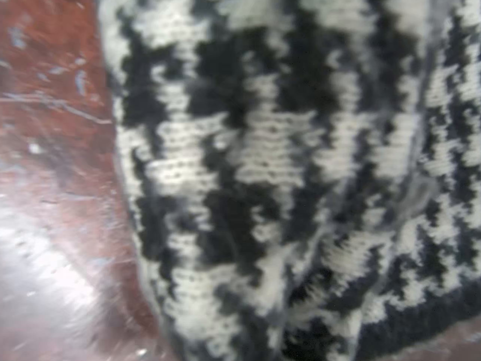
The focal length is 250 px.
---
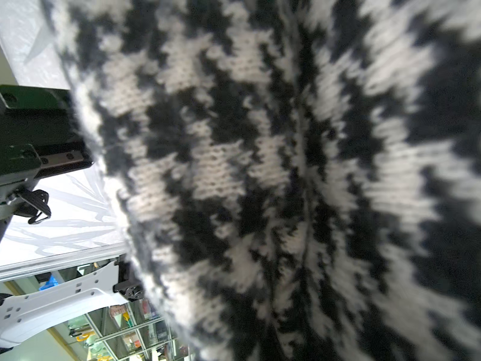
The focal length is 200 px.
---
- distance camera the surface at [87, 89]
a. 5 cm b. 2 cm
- a.
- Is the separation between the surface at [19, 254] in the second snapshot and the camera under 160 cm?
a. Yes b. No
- a.
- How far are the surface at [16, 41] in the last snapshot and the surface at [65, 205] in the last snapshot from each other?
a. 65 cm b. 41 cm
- b.
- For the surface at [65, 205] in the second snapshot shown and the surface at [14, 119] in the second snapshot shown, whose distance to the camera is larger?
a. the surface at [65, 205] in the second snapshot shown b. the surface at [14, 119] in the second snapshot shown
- a.
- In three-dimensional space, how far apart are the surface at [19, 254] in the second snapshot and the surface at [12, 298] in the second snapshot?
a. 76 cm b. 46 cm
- b.
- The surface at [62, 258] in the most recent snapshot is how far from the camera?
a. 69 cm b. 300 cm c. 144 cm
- a.
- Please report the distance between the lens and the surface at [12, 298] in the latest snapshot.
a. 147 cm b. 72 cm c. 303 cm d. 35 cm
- d.
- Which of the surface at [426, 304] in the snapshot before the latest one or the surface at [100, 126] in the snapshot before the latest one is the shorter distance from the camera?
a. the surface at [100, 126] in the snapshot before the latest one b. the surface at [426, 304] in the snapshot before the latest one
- a.
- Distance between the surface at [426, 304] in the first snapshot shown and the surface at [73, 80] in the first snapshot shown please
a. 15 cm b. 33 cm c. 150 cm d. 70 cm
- a.
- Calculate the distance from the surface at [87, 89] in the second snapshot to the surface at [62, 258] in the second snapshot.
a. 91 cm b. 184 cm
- a.
